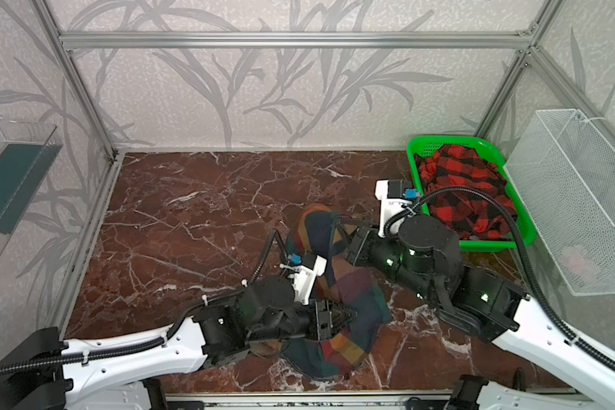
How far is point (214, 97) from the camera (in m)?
1.135
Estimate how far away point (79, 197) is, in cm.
111.4
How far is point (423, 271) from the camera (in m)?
0.496
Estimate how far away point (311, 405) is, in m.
0.794
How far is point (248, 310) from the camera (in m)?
0.549
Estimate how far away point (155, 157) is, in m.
1.244
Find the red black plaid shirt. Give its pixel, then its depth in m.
(441, 169), 1.104 m
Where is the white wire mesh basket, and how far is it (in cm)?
(589, 230), 80.6 cm
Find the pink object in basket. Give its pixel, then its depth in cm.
(575, 257), 75.6 cm
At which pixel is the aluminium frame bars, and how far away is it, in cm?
(538, 64), 97.0 cm
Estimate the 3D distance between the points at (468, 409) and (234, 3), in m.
0.964
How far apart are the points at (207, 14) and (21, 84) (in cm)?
46.0
